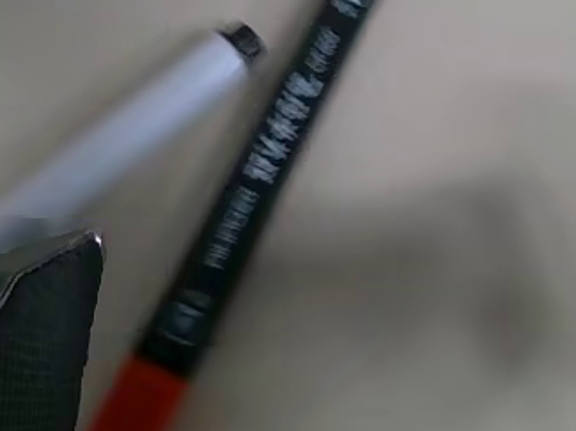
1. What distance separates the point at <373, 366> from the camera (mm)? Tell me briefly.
Estimated at 107 mm.
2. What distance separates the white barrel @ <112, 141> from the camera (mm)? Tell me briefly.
Estimated at 114 mm.
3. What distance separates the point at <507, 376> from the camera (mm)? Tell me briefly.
Estimated at 104 mm.
